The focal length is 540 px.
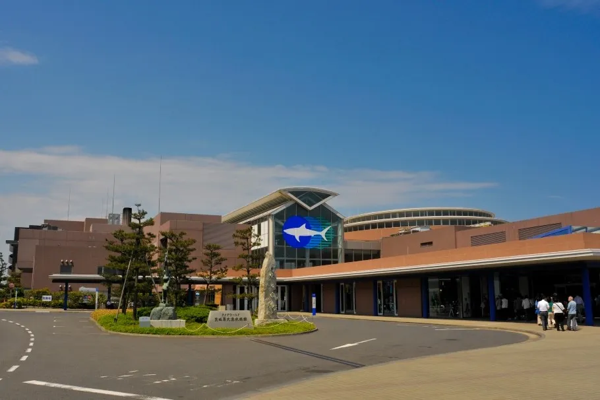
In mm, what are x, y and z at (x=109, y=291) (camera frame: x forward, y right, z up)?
(56531, -19989, -9596)

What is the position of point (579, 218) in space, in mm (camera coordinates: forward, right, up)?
(44812, 23315, -1510)

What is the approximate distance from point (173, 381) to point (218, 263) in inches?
1512

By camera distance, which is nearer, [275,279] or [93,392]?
[93,392]

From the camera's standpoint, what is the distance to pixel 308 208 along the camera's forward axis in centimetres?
6019

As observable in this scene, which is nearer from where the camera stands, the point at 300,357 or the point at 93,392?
the point at 93,392

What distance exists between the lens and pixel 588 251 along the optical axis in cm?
2412

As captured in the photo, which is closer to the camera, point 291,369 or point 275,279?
point 291,369

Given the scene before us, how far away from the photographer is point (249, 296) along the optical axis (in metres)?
42.6

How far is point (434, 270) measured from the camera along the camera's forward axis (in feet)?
113

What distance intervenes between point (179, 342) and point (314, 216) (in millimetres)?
39792

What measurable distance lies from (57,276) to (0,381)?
48900 mm

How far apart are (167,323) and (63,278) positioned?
35170 mm

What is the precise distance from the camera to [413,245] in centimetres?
6319

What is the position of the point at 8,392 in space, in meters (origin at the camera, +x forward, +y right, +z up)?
(10.41, -5.64, -3.72)

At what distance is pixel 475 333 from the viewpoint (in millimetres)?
24562

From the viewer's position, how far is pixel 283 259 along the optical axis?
5775cm

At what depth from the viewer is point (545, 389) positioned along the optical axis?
32.3 feet

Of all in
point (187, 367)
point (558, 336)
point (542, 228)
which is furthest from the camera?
point (542, 228)

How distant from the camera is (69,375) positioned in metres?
12.7

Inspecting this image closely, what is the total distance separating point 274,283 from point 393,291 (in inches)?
560

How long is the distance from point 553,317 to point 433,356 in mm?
12944

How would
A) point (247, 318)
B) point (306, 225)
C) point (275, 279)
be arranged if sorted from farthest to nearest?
point (306, 225)
point (275, 279)
point (247, 318)
